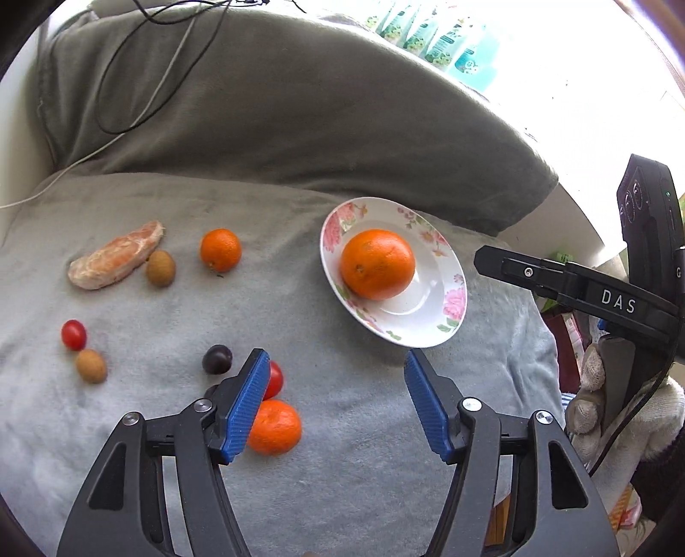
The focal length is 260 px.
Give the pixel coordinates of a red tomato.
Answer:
[74, 334]

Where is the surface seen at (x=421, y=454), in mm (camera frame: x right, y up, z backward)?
(78, -156, -198)

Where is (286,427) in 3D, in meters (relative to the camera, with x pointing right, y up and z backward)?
(-0.033, -0.091, -0.150)

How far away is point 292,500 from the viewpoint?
0.144 metres

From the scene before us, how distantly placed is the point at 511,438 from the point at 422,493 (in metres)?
0.189

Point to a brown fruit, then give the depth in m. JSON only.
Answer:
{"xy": [161, 268], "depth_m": 0.178}

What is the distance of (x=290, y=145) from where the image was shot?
0.281m

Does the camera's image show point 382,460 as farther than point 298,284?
No

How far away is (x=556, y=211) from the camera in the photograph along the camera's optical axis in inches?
17.32

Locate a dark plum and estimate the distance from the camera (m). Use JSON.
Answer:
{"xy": [217, 359], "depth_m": 0.168}

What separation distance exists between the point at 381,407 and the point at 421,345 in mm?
66

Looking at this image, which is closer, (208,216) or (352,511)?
(352,511)

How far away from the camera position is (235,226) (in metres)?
0.243

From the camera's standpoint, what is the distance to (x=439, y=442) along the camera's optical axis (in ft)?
0.216

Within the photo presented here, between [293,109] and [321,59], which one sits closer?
[321,59]

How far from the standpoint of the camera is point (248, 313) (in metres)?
0.210

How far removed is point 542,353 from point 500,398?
0.160 metres

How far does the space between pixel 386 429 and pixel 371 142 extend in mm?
311

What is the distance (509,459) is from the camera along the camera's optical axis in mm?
228

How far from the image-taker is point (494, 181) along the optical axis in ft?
1.140
